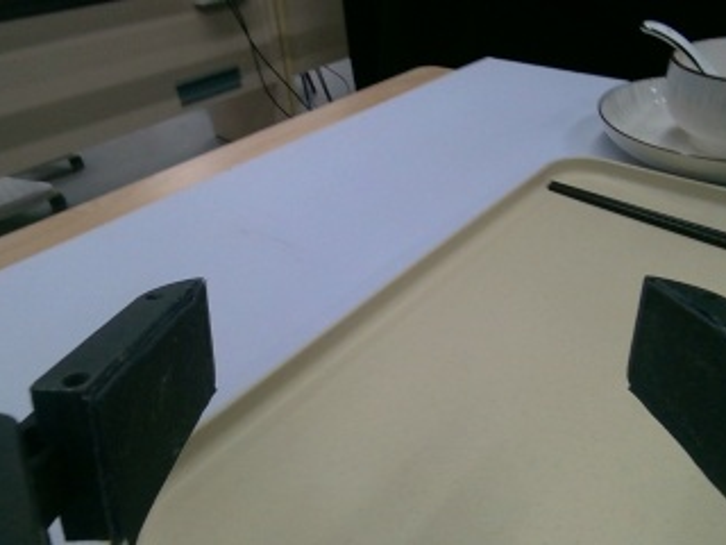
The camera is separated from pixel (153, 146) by 76.5 inches.
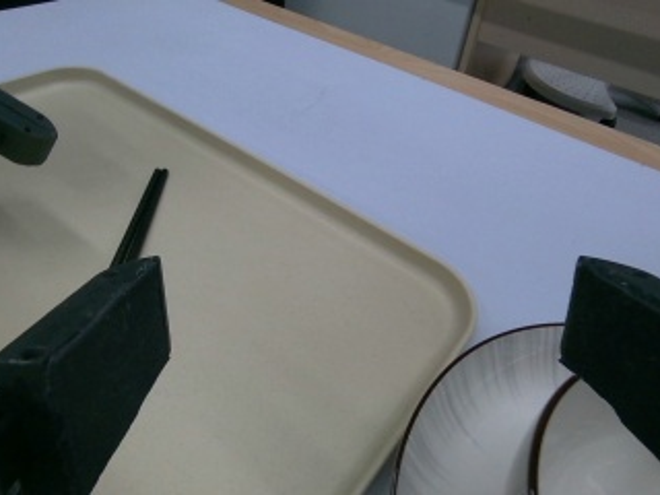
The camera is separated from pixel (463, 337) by 7.8 inches.
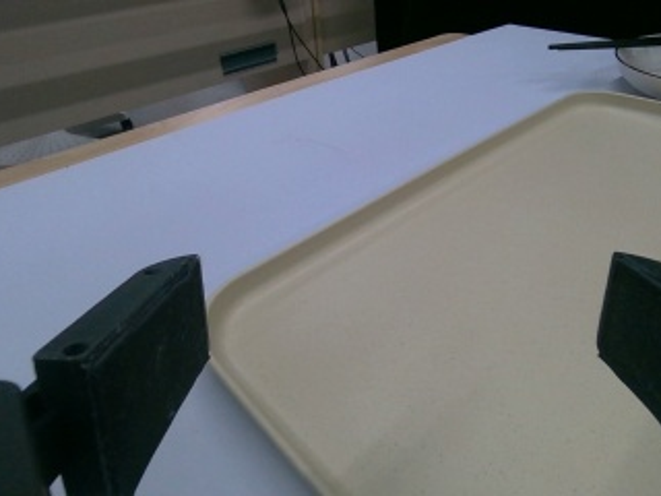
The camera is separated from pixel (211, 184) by 12.4 inches.
